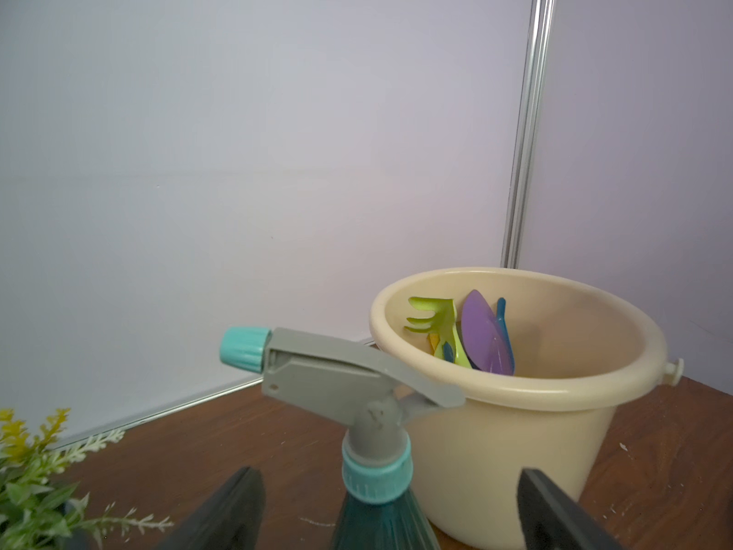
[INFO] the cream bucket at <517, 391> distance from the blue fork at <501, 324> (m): 0.171
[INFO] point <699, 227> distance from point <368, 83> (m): 0.541
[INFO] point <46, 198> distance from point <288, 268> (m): 0.271
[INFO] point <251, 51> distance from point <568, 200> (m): 0.596
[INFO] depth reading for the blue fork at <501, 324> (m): 0.318
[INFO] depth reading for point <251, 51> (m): 0.413
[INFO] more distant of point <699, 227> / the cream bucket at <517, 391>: point <699, 227>
